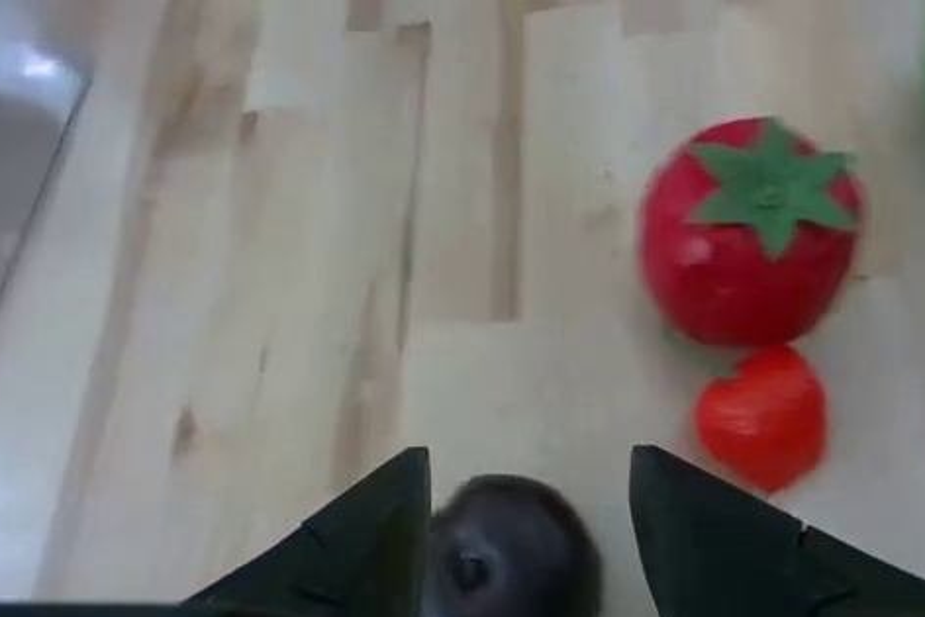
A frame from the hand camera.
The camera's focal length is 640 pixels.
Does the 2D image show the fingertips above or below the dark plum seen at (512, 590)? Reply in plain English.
The fingertips appear above the dark plum seen at (512, 590) in the 2D image.
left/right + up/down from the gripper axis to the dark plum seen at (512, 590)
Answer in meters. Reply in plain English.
The alignment correction needed for the dark plum seen at (512, 590) in the end effector's frame is 0.001 metres left and 0.052 metres down.
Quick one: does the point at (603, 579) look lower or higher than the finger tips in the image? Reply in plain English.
In the image, the point at (603, 579) appears lower than the finger tips.
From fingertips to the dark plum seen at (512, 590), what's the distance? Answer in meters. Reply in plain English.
The fingertips are 0.061 metres from the dark plum seen at (512, 590).
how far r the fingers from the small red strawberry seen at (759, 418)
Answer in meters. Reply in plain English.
approx 0.102 metres
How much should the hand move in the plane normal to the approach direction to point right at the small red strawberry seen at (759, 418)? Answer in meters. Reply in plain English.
The in-plane displacement from the gripper axis to the small red strawberry seen at (759, 418) amounts to 0.071 metres right and 0.023 metres down.
